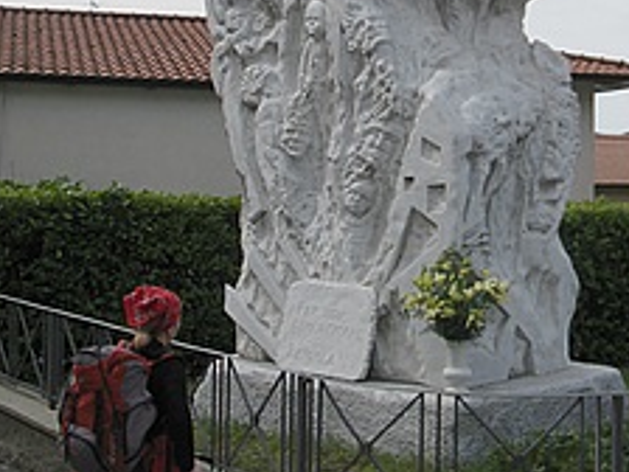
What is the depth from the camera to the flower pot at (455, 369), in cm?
752.7
